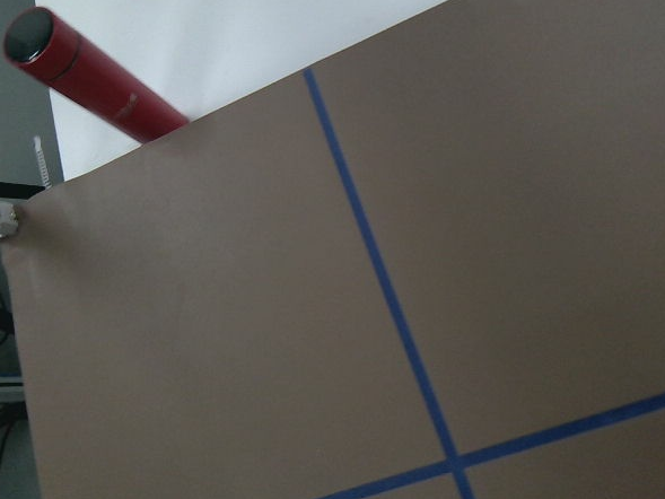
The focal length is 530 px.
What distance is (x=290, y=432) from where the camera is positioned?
1.442 ft

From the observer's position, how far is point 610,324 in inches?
15.20

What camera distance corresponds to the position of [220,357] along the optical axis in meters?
0.47

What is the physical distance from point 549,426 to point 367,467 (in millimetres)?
142

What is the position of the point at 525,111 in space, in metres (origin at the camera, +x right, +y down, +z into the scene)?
(0.162, -0.116, 0.439)

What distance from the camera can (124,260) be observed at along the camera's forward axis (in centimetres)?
52.1

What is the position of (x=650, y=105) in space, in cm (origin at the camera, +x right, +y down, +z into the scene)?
(25.5, -11.6, 41.5)

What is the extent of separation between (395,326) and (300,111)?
22.1 cm

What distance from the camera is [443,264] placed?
43.1 cm

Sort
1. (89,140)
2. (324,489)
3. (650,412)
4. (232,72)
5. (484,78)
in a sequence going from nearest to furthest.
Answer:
1. (650,412)
2. (324,489)
3. (484,78)
4. (232,72)
5. (89,140)

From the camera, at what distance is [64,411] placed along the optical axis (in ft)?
1.66

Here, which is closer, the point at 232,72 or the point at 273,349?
the point at 273,349

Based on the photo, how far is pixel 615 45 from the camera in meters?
0.43

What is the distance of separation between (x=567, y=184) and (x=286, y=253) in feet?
0.80

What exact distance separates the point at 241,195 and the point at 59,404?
0.27m

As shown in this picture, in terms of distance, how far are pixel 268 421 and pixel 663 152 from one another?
1.267 feet

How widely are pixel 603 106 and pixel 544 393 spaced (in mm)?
236

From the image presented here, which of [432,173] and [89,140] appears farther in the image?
[89,140]

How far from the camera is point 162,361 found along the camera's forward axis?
0.49 meters

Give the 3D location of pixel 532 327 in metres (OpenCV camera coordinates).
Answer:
(0.154, 0.060, 0.401)

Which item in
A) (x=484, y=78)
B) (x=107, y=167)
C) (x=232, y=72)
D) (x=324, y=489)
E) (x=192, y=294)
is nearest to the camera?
(x=324, y=489)

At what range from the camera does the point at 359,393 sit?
42.9 cm
